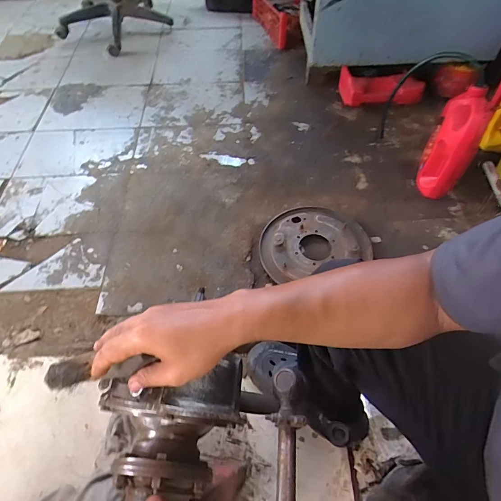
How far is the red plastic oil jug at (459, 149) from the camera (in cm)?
92.8
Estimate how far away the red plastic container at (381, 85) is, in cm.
109.8
